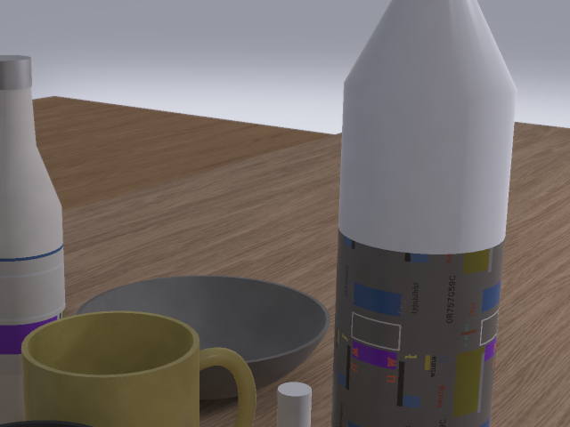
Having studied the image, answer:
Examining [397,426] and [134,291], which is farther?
[134,291]

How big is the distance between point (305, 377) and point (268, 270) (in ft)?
0.804

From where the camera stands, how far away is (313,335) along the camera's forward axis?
2.421 ft

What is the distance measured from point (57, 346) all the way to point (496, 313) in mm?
235

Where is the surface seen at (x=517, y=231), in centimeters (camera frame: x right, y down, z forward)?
(25.3, 2.0, 113.0)

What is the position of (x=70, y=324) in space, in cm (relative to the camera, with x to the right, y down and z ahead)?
(-11.6, 6.0, 56.3)

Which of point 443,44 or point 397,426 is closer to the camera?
point 443,44

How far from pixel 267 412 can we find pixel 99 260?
0.363m

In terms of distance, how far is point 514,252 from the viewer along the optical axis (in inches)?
41.53

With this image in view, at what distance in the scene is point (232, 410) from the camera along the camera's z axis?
68.9 centimetres

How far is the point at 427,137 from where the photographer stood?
497mm

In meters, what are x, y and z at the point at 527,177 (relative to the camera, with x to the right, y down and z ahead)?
(0.325, -0.048, 1.391)

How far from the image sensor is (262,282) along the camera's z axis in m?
0.806

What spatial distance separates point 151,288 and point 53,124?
5.125 metres

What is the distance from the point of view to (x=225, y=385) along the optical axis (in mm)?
663

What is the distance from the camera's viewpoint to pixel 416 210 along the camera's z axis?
507mm

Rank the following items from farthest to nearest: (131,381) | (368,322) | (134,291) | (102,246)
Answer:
1. (102,246)
2. (134,291)
3. (368,322)
4. (131,381)

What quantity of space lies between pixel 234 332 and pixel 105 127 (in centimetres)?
501.5

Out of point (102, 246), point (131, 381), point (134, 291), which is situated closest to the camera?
point (131, 381)

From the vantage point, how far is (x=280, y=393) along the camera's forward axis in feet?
2.055

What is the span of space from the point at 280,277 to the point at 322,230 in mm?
168

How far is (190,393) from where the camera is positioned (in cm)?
52.1

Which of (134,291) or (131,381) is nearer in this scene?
(131,381)
